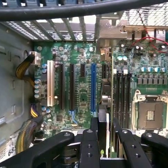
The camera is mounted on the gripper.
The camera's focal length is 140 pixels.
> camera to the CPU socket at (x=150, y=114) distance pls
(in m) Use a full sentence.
In this image, the depth of the CPU socket at (x=150, y=114) is roughly 0.266 m.
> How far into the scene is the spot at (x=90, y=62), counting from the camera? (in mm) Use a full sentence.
The range from the camera to the spot at (x=90, y=62) is 271 mm.
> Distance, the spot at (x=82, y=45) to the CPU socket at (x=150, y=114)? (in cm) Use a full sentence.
A straight line from the spot at (x=82, y=45) to the CPU socket at (x=150, y=114) would be 19.2 cm long.
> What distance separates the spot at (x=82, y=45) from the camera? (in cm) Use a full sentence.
In camera coordinates, the spot at (x=82, y=45) has a depth of 27.1 cm.
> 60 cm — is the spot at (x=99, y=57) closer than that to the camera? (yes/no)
Yes
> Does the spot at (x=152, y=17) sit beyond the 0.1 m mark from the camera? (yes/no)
Yes
